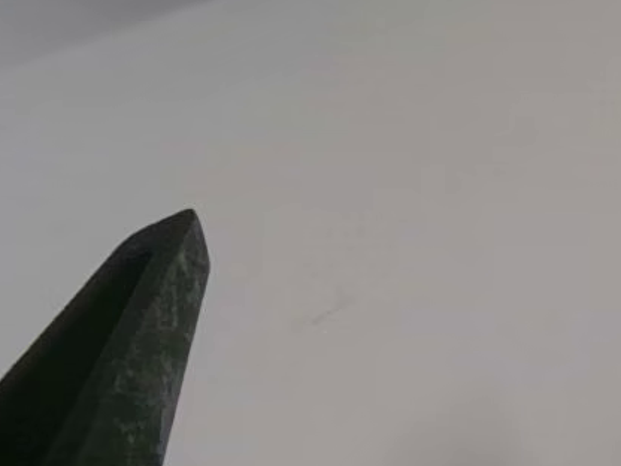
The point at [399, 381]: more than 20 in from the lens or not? No.
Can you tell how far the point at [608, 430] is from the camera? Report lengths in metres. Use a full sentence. In this image, the depth of the point at [608, 430] is roughly 0.232 m.
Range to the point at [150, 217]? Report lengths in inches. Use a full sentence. The point at [150, 217] appears at a camera distance of 11.8 in.
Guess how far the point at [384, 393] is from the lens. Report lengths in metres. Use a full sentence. Measured from the camera, the point at [384, 393] is 0.253 m away.
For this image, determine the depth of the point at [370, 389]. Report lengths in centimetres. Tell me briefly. The point at [370, 389] sits 25.5 cm from the camera.
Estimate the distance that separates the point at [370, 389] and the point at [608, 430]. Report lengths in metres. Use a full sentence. The segment joining the point at [370, 389] and the point at [608, 430] has a length of 0.063 m.
